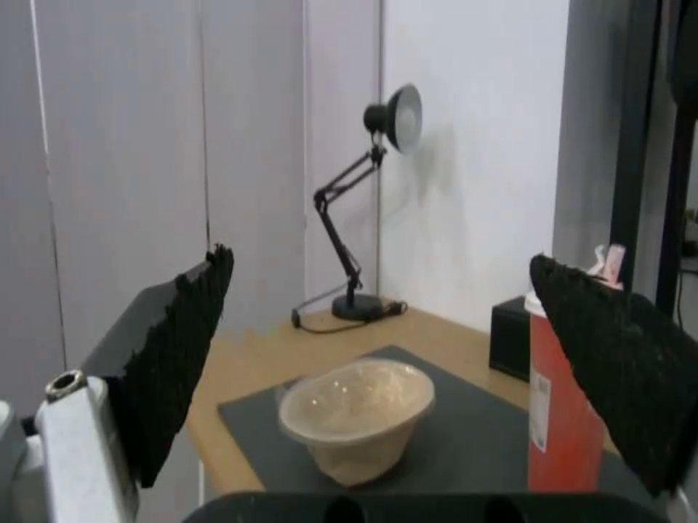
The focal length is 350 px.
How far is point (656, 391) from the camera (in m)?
0.075
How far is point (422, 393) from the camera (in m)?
0.467
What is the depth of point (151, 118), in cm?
102.6
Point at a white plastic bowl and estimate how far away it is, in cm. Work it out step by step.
Location: (355, 415)
Edges: (327, 373), (402, 453)
Apparent span = sqrt((402 - 327)^2 + (453 - 373)^2) = 110 px
Actual span: about 13.7 cm
Distance from the camera = focal length * actual span / apparent span = 350 * 13.7 / 110 = 43.6 cm
